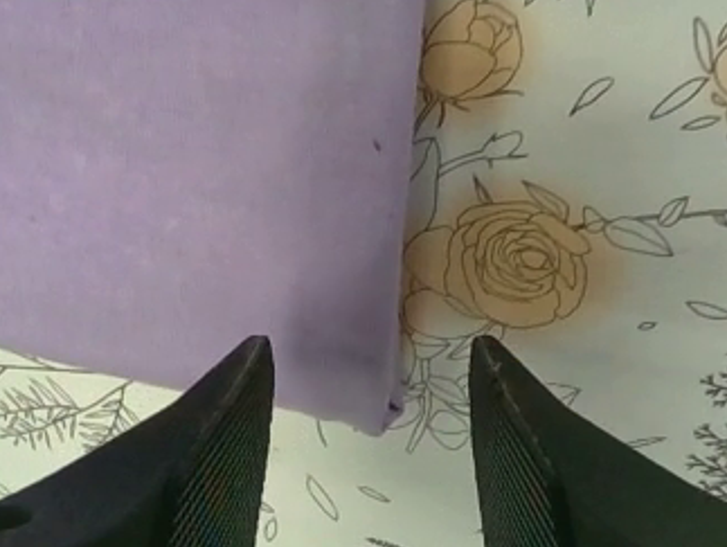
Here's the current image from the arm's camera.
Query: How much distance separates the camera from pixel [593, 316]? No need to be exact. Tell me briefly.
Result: Pixel [593, 316] sits about 6 in away.
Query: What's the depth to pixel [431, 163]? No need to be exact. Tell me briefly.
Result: 6 in from the camera.
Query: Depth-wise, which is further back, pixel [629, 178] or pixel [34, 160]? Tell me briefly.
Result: Pixel [34, 160] is more distant.
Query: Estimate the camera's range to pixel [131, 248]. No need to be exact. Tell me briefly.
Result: Roughly 7 in.
